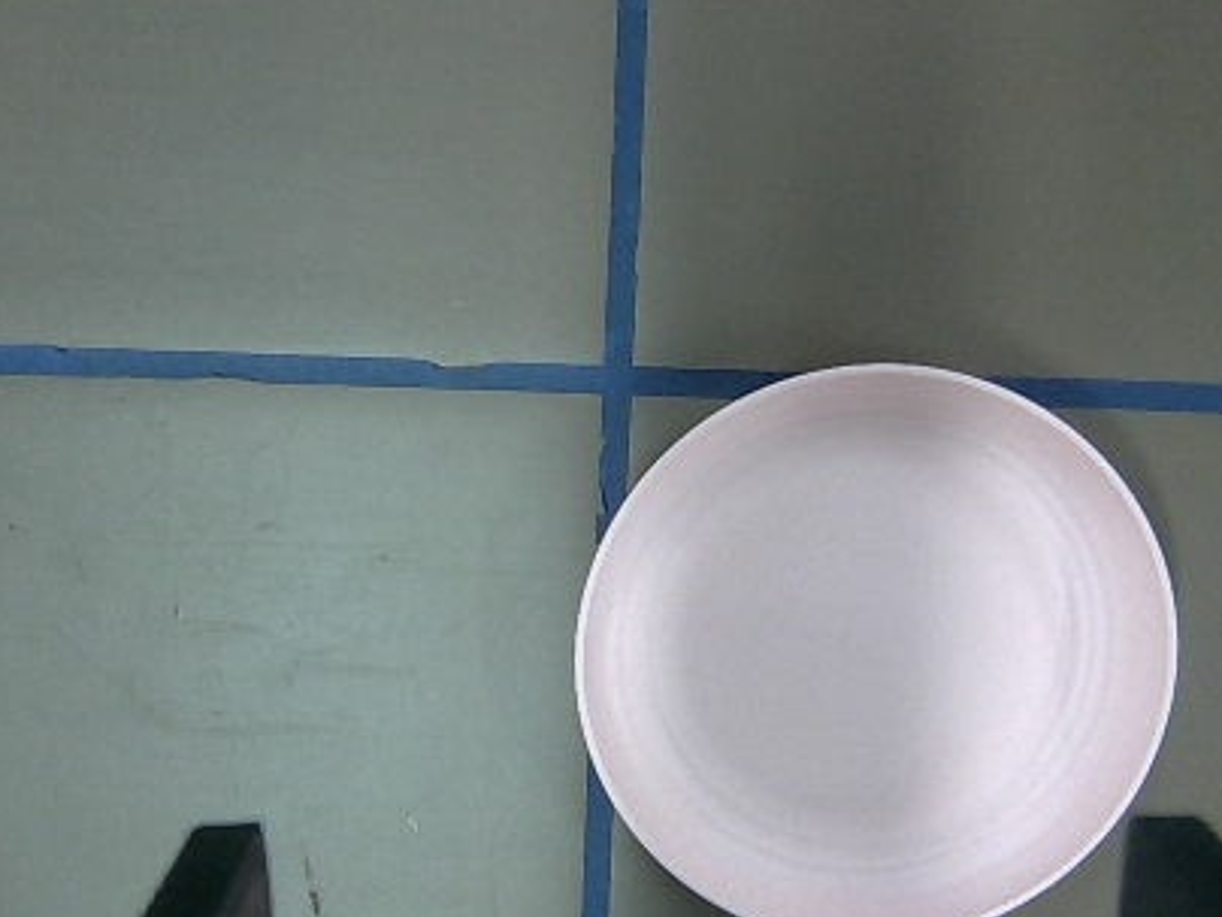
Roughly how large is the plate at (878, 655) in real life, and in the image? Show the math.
Actual size ≈ 19.8 cm
Edges: (665, 865), (1086, 443)
Size in the image = sqrt((1086 - 665)^2 + (865 - 443)^2) = 596 px
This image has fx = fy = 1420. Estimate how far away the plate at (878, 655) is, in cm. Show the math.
Depth = focal length * actual size / size in the image = 1420 * 19.8 / 596 = 47.2 cm
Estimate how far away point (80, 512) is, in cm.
49.0
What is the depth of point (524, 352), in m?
0.48
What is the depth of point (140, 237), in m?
0.47
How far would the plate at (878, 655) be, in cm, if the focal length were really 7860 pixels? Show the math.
Depth = focal length * actual size / size in the image = 7860 * 19.8 / 596 = 261.1 cm
